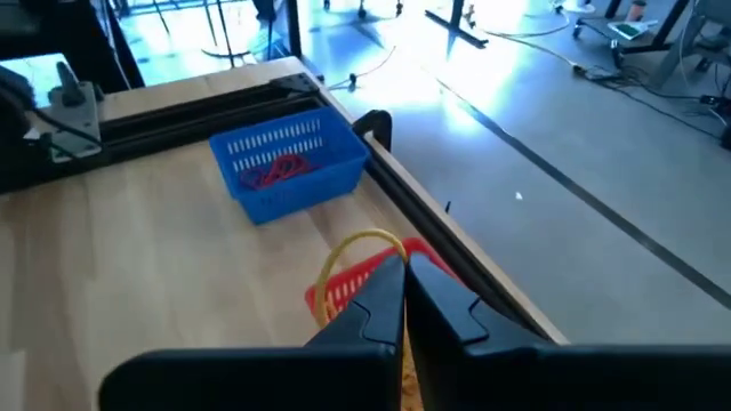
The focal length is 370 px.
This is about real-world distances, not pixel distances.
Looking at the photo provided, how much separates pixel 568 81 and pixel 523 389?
2941mm

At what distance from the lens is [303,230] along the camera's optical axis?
405 mm

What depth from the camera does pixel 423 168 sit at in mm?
1836

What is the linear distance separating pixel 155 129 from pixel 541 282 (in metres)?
1.35

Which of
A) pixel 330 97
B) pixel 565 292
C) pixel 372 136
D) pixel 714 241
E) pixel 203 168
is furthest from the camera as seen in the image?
pixel 714 241

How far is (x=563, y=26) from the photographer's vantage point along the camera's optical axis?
3.19m

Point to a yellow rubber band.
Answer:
(364, 244)

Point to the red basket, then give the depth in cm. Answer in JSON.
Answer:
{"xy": [342, 290], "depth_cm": 30.7}

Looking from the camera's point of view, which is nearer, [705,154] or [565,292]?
[565,292]

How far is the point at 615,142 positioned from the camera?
206.1 cm

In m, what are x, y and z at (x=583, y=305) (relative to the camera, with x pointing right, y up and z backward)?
(0.761, -0.361, -1.340)

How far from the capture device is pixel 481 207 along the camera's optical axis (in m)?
1.67

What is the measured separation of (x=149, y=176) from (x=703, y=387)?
0.52m

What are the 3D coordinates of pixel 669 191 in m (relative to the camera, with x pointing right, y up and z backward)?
(1.450, 0.072, -1.800)

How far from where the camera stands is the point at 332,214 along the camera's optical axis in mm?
423

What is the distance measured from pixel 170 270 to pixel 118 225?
9.5cm

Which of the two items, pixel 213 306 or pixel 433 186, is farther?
pixel 433 186

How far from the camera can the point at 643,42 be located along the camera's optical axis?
8.760ft

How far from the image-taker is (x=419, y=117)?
2159 millimetres
